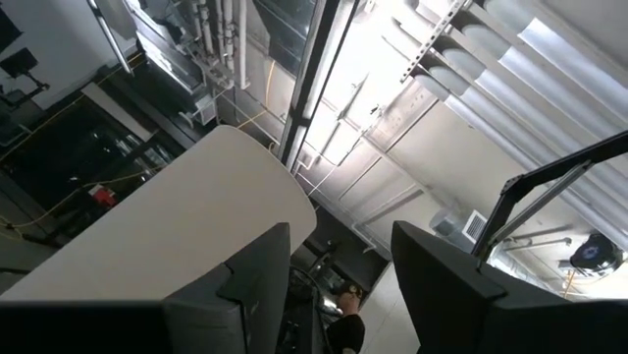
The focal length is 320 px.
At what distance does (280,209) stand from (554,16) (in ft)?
5.772

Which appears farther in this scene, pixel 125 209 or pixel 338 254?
pixel 338 254

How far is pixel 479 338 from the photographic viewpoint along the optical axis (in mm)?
60

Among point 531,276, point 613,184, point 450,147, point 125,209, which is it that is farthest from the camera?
point 531,276

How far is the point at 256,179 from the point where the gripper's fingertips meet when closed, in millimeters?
189

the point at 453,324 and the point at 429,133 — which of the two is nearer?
the point at 453,324

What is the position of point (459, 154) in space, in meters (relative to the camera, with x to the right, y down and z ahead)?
(1.226, -0.216, 2.706)

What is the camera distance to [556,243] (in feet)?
9.152

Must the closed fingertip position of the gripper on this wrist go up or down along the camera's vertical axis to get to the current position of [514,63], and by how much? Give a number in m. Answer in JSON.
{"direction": "up", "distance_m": 0.597}

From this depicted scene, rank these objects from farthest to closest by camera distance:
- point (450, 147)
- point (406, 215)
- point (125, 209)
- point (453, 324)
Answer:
1. point (406, 215)
2. point (450, 147)
3. point (125, 209)
4. point (453, 324)

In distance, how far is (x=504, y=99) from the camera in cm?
169.3

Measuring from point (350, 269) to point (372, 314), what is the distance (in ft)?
2.281

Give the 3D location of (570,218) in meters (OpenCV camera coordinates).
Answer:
(2.067, 0.313, 2.553)

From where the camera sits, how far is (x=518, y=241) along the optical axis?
3.083 m

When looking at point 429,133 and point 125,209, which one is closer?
point 125,209

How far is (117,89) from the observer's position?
456.4 cm

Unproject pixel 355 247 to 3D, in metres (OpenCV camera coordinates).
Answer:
(0.619, 1.048, 4.982)

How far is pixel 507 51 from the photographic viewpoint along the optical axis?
156.9cm

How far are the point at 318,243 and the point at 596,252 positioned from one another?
3.316 metres

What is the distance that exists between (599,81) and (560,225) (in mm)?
1697

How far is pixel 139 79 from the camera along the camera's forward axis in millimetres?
4684

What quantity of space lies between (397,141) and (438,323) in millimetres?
3108

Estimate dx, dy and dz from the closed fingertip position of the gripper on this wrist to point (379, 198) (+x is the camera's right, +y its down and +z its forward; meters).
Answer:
(0.775, 0.204, 3.856)

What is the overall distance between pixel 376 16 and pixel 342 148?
1.780 meters

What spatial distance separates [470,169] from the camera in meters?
2.755

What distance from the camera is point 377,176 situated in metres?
3.664

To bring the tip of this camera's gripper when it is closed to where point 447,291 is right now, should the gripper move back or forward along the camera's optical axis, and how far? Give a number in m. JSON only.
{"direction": "back", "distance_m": 0.039}
